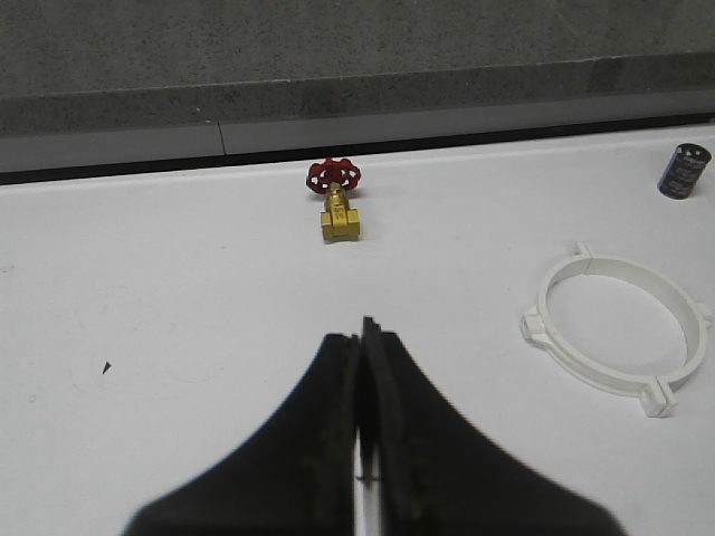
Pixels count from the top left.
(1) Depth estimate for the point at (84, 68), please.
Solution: 52.2 cm
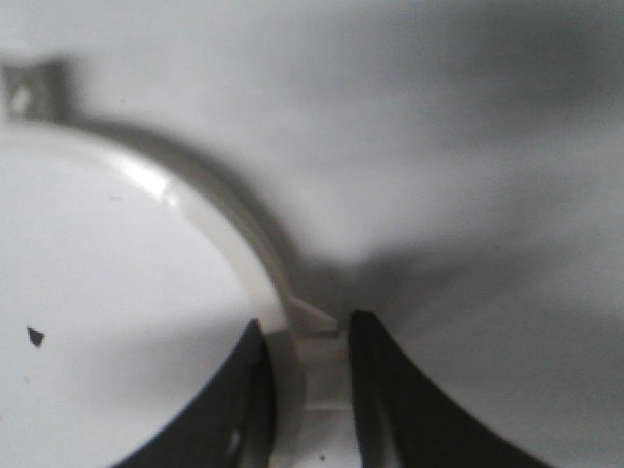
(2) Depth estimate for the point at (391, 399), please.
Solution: 7.9 cm
